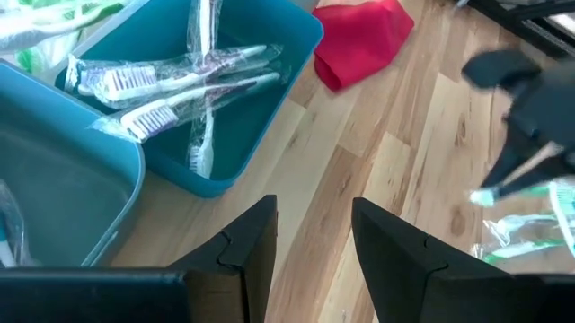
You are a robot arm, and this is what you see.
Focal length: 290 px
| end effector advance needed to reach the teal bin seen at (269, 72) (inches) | 7.8 |
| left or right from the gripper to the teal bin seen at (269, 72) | left |
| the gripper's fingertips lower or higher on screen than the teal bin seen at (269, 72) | lower |
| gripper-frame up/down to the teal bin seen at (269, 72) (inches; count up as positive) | 1.7 |
